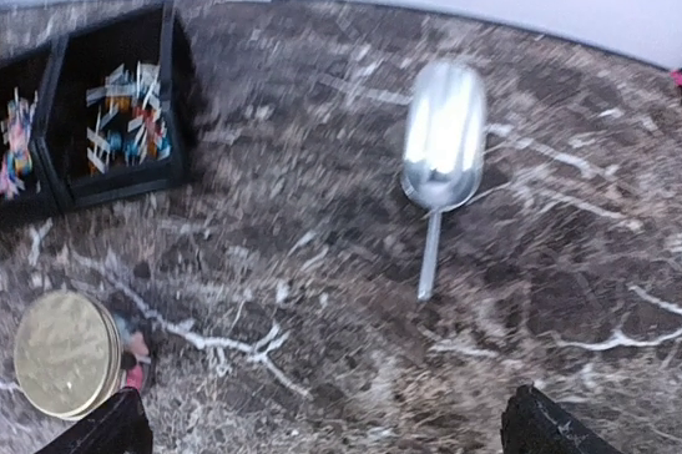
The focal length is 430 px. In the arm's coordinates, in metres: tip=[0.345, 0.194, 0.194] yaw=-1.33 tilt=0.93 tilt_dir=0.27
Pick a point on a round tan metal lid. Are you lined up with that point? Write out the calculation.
Round tan metal lid: at (64, 349)
Where the gripper would land if it went straight down: (337, 409)
Gap right in the picture ≈ -0.171 m
Gap up in the picture ≈ 0.022 m
Picture right, in the arm's axes = (cos(yaw), sin(yaw)) = (cos(-1.33), sin(-1.33)) = (0.238, -0.971)
Picture up, in the arm's axes = (-sin(yaw), cos(yaw)) = (0.971, 0.238)
Move = gap right * picture right + gap up * picture up = -0.171 * (0.238, -0.971) + 0.022 * (0.971, 0.238) = (-0.019, 0.171) m
Target = tip + move = (0.345, 0.194) + (-0.019, 0.171) = (0.326, 0.365) m
Distance to move = sqrt((-0.019)^2 + 0.171^2) = 0.172 m
Lined up (within 0.02 m)? 0.172 >= 0.02, so no
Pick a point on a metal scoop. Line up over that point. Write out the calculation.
Metal scoop: at (445, 125)
Where the gripper would land if it went straight down: (337, 409)
Gap right in the picture ≈ 0.081 m
Gap up in the picture ≈ 0.189 m
Picture right, in the arm's axes = (cos(yaw), sin(yaw)) = (cos(-1.33), sin(-1.33)) = (0.238, -0.971)
Picture up, in the arm's axes = (-sin(yaw), cos(yaw)) = (0.971, 0.238)
Move = gap right * picture right + gap up * picture up = 0.081 * (0.238, -0.971) + 0.189 * (0.971, 0.238) = (0.203, -0.034) m
Target = tip + move = (0.345, 0.194) + (0.203, -0.034) = (0.548, 0.160) m
Distance to move = sqrt(0.203^2 + (-0.034)^2) = 0.206 m
Already lined up (within 0.02 m)? 0.206 >= 0.02, so no
